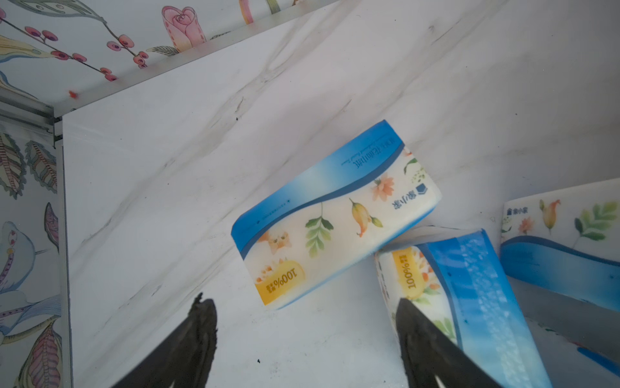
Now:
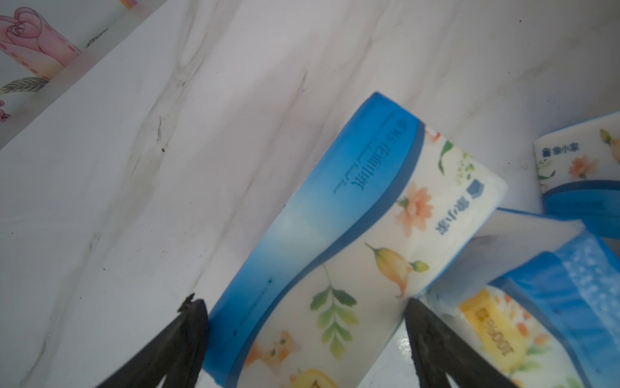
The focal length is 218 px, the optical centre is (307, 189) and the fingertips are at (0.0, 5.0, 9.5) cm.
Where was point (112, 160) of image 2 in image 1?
[201, 114]
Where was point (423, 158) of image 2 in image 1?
[397, 162]
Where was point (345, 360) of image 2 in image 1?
[316, 261]
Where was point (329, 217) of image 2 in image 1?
[334, 177]
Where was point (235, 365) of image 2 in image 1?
[252, 239]
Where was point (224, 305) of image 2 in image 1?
[256, 207]
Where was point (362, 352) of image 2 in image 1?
[327, 259]
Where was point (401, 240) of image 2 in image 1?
[369, 201]
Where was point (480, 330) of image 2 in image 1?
[399, 268]
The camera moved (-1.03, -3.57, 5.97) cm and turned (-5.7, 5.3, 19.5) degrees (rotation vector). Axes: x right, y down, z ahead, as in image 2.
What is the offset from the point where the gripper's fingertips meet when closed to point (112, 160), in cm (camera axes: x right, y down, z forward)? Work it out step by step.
Match in image 1: (201, 114)
Lens distortion: small, but non-square pixels can throw off triangulation
Depth by eye ≈ 19.3 cm
Right of the camera ≈ -17.2 cm
Down from the camera ≈ -2.4 cm
From the fingertips = (right, down, depth) − fingertips = (-17.2, -2.4, 19.3) − (0.0, 5.0, 9.5) = (-17.2, -7.4, 9.8) cm
Between the fingers? no
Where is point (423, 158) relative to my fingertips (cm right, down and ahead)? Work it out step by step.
Match in image 1: (397, 162)
Lens distortion: small
With the camera's turn undone = (397, 162) rotated by (5.7, -5.3, -19.5) degrees = (359, 116)
Shift in x = 359 − 423 = -64 px
Pixels from centre = 359 − 307 = 52 px
Depth = (focal length × move right − pixels from centre × move ahead) / shift = (218 × (-1.03) − 52 × 5.97) / (-64) = (-224.54 − 310.44) / (-64) = -534.98 / (-64) = 8.4 cm
Right of the camera = (x − centre x) × depth / focal length = (423 − 307) × 8.4 / 218 = 4.5 cm
Down from the camera = (y − centre y) × depth / focal length = (158 − 189) × 8.4 / 218 = -1.2 cm
From the fingertips = (right, down, depth) − fingertips = (4.5, -1.2, 8.4) − (0.0, 5.0, 9.5) = (4.5, -6.2, -1.1) cm
Between the fingers? no
